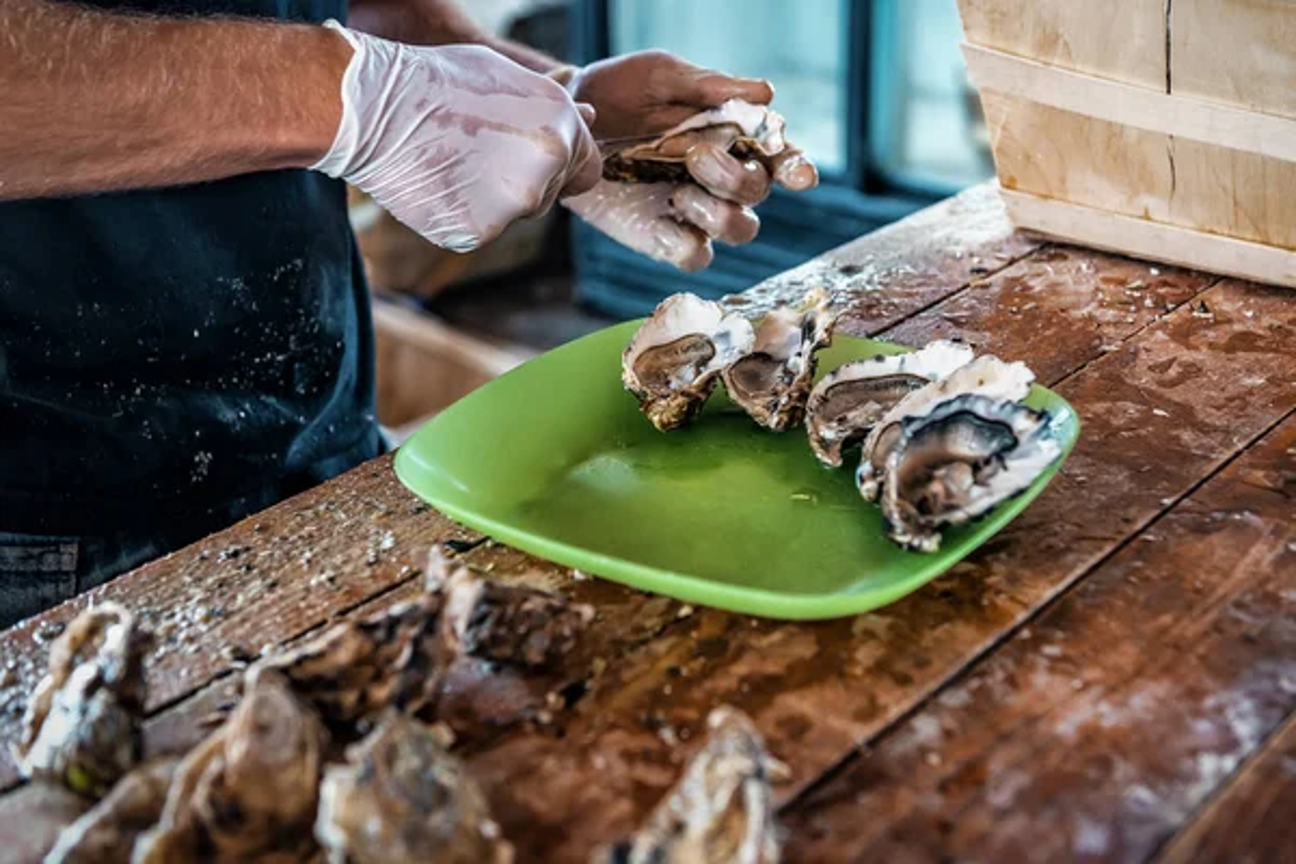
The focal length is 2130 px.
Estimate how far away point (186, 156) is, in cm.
100.3
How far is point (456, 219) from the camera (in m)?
1.073
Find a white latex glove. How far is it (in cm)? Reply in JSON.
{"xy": [456, 139], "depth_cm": 104.7}
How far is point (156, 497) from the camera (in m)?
1.105
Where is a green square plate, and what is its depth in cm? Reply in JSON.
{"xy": [675, 491], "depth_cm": 93.9}
